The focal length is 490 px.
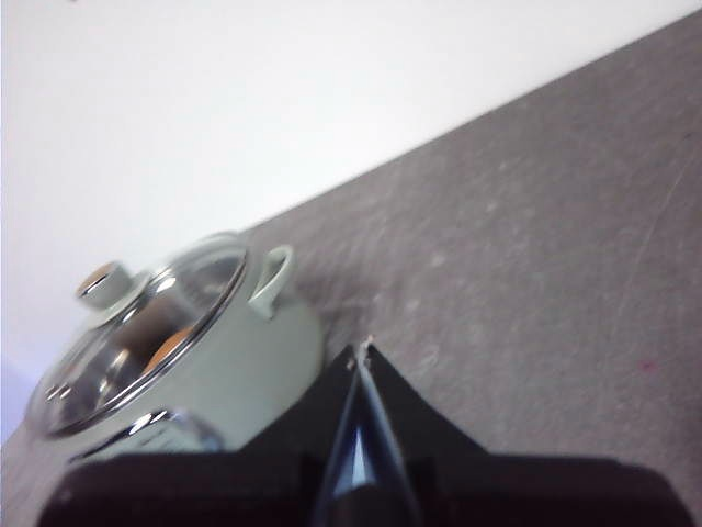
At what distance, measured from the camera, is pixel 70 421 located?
16.55 inches

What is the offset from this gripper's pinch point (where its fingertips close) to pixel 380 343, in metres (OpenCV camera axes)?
(0.019, 0.051, 0.332)

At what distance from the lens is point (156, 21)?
73.5cm

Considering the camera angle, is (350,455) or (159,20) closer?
(350,455)

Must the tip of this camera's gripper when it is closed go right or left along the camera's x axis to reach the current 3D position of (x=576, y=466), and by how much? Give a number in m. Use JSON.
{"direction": "right", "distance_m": 0.025}

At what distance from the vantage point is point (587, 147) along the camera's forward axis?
1.692 ft

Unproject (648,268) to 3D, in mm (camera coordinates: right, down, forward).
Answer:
(207, 5, 357)

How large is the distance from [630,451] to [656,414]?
2.7 cm

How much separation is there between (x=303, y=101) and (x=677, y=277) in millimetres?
590

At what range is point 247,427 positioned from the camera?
1.269 ft

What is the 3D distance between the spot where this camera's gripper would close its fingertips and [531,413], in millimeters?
233

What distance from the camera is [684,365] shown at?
0.292m

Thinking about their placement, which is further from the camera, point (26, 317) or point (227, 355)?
point (26, 317)

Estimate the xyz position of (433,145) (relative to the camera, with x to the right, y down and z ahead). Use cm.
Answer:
(11.3, -17.8, 75.7)

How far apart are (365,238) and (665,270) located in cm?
36.2

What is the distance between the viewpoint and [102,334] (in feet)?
1.627

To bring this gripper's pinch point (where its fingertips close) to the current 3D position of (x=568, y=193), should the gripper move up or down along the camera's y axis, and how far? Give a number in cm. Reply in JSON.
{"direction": "up", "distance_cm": 9.1}

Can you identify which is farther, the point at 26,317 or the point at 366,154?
the point at 26,317

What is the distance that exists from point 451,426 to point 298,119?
0.759 metres

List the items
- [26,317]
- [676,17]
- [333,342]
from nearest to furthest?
1. [333,342]
2. [676,17]
3. [26,317]

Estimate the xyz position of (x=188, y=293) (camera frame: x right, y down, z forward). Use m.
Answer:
(-0.179, 0.033, 0.516)

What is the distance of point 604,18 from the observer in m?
0.631

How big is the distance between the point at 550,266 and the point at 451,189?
0.224 m

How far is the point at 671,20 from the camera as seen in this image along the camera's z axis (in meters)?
0.619

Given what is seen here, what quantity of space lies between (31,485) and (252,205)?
534 millimetres

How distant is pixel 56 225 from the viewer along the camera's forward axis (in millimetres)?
1007

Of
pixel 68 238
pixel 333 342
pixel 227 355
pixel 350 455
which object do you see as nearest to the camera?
pixel 350 455
